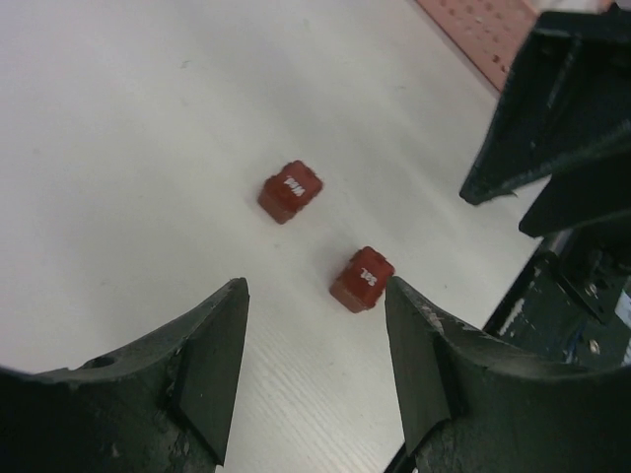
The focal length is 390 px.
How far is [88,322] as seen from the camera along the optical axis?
0.20 meters

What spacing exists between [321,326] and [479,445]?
0.19 meters

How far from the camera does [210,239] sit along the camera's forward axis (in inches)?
9.58

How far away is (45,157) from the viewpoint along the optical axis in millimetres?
223

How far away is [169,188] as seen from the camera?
0.24m

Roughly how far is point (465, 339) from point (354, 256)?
0.17 m

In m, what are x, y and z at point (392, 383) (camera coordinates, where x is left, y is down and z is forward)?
(-0.047, 0.098, 0.254)

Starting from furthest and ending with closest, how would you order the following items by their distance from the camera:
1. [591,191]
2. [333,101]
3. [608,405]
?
[333,101]
[591,191]
[608,405]

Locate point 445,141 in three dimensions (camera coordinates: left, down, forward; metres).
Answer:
(-0.121, -0.093, 0.377)

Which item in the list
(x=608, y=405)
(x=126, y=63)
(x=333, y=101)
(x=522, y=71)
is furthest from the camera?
(x=333, y=101)

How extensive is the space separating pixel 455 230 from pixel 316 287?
146 millimetres

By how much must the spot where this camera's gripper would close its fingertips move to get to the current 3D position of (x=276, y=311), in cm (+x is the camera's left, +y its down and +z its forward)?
(2.6, 2.9, 9.3)

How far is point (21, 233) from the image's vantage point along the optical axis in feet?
0.67

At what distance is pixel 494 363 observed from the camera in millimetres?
70

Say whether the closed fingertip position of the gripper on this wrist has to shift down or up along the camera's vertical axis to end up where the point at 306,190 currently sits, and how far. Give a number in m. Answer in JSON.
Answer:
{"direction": "up", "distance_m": 0.050}

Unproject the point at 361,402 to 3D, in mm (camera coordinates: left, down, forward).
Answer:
(-25, 105, 241)

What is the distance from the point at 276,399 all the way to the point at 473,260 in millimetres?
204

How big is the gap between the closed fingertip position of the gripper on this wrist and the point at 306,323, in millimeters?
105

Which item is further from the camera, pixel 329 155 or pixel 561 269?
pixel 561 269

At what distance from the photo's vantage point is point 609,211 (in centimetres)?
21.1

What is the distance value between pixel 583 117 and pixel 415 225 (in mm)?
171

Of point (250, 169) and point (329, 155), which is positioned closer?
point (250, 169)

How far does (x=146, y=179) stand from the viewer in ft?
0.79

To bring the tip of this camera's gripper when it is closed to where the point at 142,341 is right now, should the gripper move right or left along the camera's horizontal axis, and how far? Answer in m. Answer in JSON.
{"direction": "left", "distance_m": 0.039}

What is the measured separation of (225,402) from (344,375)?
5.69 inches

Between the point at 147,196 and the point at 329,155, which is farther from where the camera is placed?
the point at 329,155

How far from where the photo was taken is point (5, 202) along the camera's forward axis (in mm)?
205
